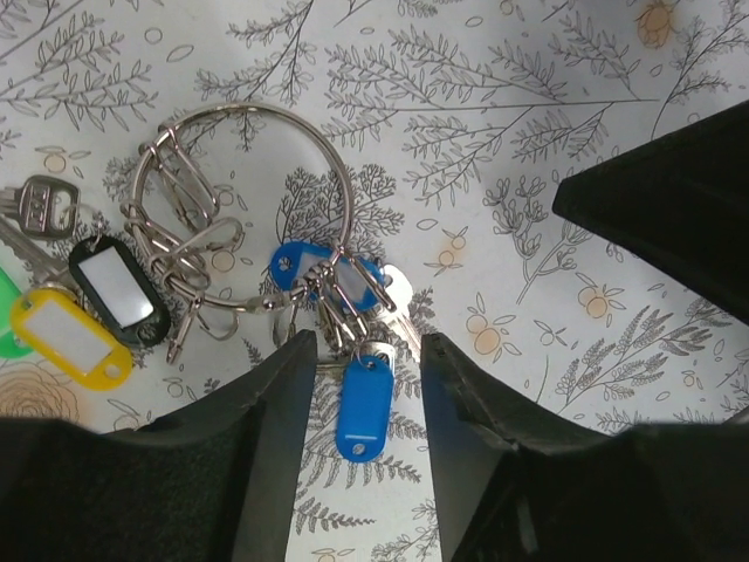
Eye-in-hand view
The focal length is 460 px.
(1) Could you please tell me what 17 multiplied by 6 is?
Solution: It is 102
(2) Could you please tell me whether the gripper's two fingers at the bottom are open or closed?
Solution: Open, with a gap between them
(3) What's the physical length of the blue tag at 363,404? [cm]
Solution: 5.0 cm
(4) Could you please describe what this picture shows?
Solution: A large metal ring with clips sits among keys and colourful tags on a white surface with a botanical pattern, with dark gripper fingers in the foreground.
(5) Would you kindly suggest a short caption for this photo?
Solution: Keys and tags on leafy print
